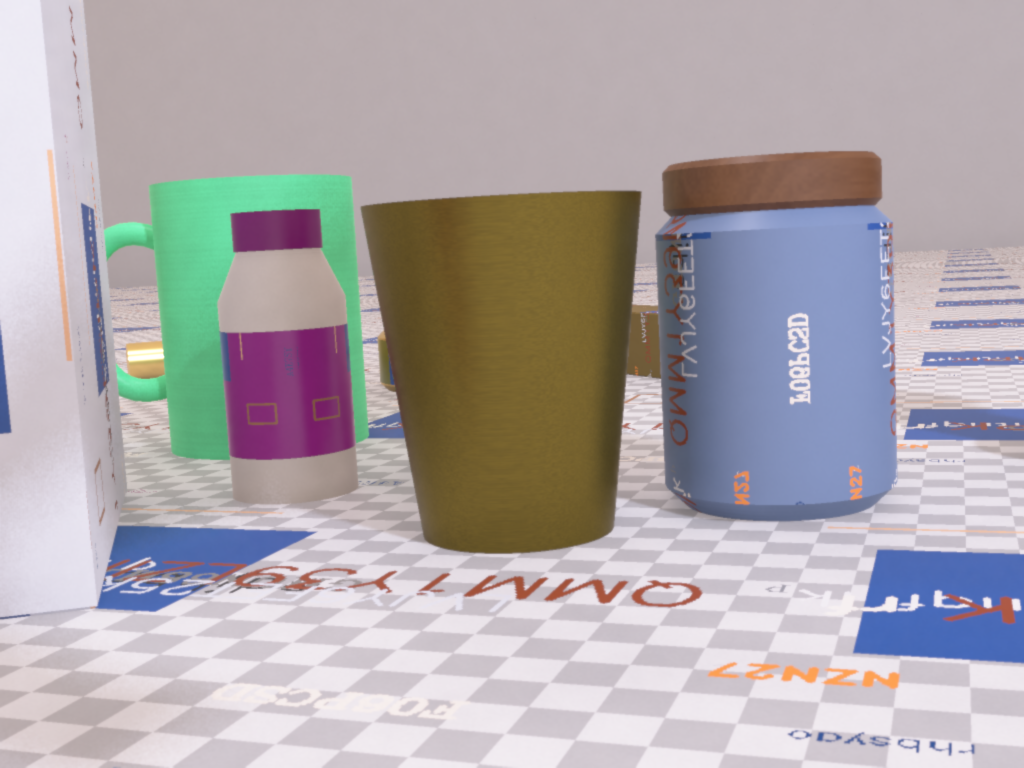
Which has the larger distance to the camera, pixel (905, 237) or the jar at pixel (777, 335)? Pixel (905, 237).
Camera distance of the bottle at pixel (286, 363)? 40.6 cm.
How far back is pixel (160, 390) relative to pixel (95, 544), as seen by the camera? 22.9 cm.
